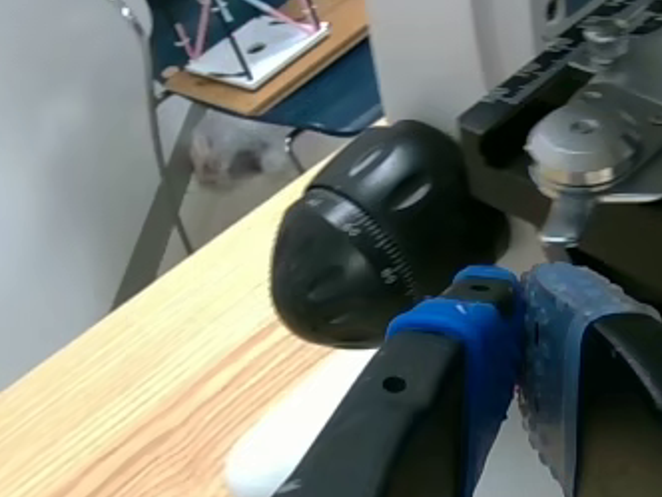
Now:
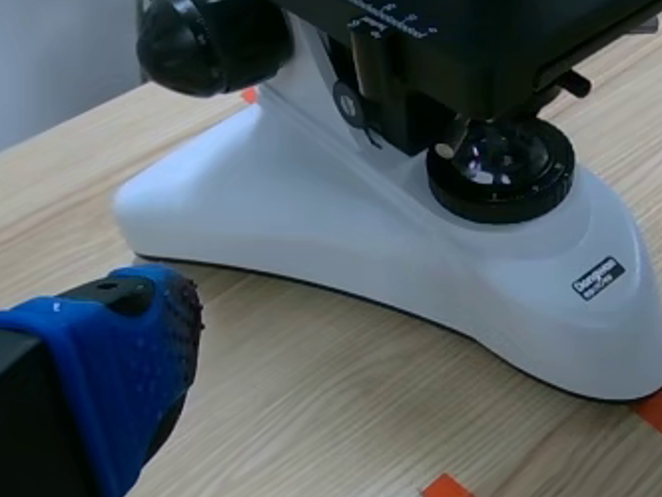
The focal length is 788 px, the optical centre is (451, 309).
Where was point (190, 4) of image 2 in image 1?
[354, 212]
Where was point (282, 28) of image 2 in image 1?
[499, 226]
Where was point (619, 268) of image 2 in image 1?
out of view
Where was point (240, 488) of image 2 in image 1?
out of view
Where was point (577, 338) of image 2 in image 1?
out of view
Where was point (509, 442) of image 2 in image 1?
out of view
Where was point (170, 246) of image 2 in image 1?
out of view
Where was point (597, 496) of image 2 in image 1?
out of view
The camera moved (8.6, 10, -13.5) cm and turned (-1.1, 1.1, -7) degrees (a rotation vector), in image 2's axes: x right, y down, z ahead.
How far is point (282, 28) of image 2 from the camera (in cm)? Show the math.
Same point in image 1: (499, 226)
Lens distortion: small
Without the rotation = (499, 226) rotated by (1.1, -1.1, 7) degrees = (495, 216)
Disparity in x = 495 - 282 = 213 px
Pixels from centre = 495 - 451 = 44 px
Depth = (focal length × move right - pixels from centre × move ahead) / disparity = (788 × 8.6 - 44 × (-13.5)) / 213 = (6776.8 - (-594)) / 213 = 7370.8 / 213 = 34.6 cm
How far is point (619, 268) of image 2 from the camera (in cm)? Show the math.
Same point in image 1: out of view, so can't triangulate
Depth ≈ 33.4 cm
